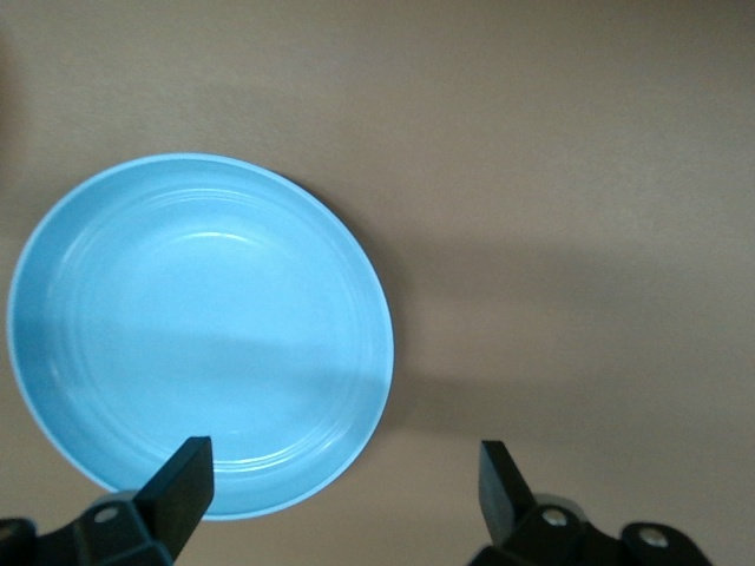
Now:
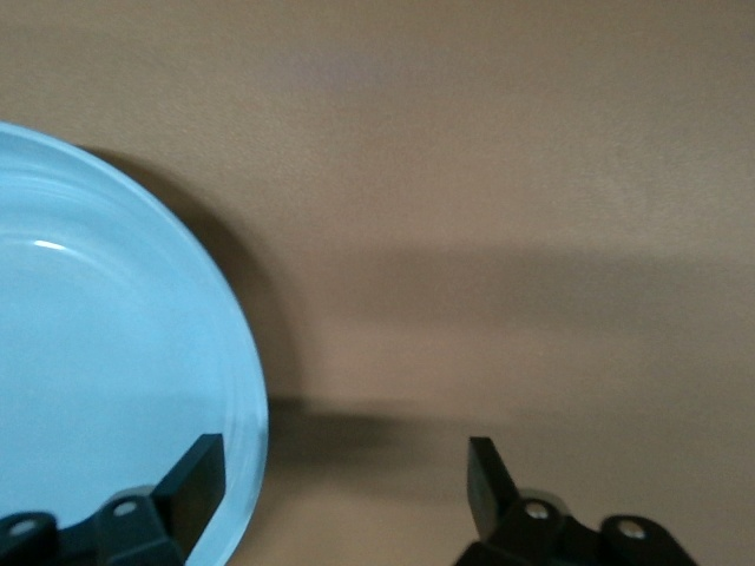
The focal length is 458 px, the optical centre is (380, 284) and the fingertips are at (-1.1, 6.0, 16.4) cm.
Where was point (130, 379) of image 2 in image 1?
[286, 334]
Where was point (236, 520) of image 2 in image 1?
[355, 446]
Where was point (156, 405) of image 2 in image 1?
[303, 355]
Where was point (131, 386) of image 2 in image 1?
[287, 339]
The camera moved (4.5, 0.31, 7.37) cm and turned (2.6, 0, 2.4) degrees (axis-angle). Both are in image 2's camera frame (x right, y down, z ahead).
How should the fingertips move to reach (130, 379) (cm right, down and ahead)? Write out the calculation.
Same point in image 1: (286, 334)
Lens distortion: small
Corrected for the turn = (286, 334) rotated by (-2.6, 0, -2.4) degrees = (288, 359)
Shift in x = 288 - 130 = 158 px
Pixels from centre = 288 - 380 = -92 px
Depth = (focal length · move right - pixels from centre · move ahead) / shift = (458 · 4.5 - (-92) · 7.37) / 158 = (2061 - (-678.04)) / 158 = 2739.04 / 158 = 17.3 cm
Right of the camera = (x - centre x) · depth / focal length = (130 - 380) · 17.3 / 458 = -9.4 cm
Down from the camera = (y - centre y) · depth / focal length = (379 - 284) · 17.3 / 458 = 3.6 cm
Offset = (right, down, depth) - fingertips = (-9.4, 3.6, 17.3) - (-1.1, 6.0, 16.4) = (-8.3, -2.4, 0.9) cm
Would closing now pinch that exact spot? no
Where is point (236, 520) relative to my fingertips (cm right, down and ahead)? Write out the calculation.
Same point in image 1: (355, 446)
Lens distortion: small
Corrected for the turn = (355, 446) rotated by (-2.6, 0, -2.4) degrees = (362, 471)
Shift in x = 362 - 236 = 126 px
Pixels from centre = 362 - 380 = -18 px
Depth = (focal length · move right - pixels from centre · move ahead) / shift = (458 · 4.5 - (-18) · 7.37) / 126 = (2061 - (-132.66)) / 126 = 2193.66 / 126 = 17.4 cm
Right of the camera = (x - centre x) · depth / focal length = (236 - 380) · 17.4 / 458 = -5.5 cm
Down from the camera = (y - centre y) · depth / focal length = (520 - 284) · 17.4 / 458 = 9.0 cm
Offset = (right, down, depth) - fingertips = (-5.5, 9.0, 17.4) - (-1.1, 6.0, 16.4) = (-4.4, 3.0, 1.0) cm
Would closing now pinch that exact spot? no
